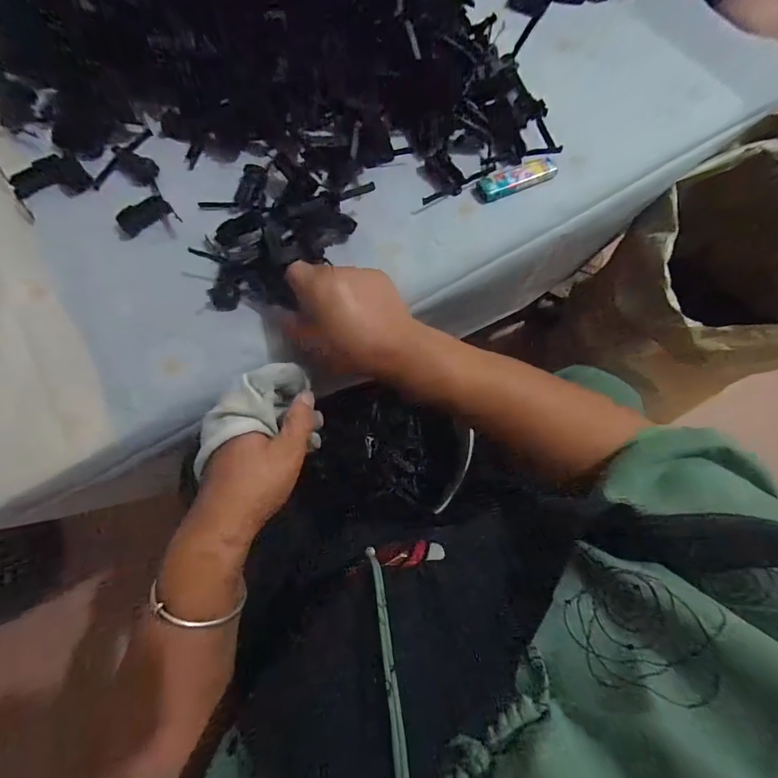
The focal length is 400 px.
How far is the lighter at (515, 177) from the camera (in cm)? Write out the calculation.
Opposite edges: (474, 194), (554, 164)
Actual size ~ 8.6 cm
Size in the image = sqrt((554 - 474)**2 + (194 - 164)**2) = 85 px
Depth = focal length * actual size / size in the image = 400 * 8.6 / 85 = 40.5 cm
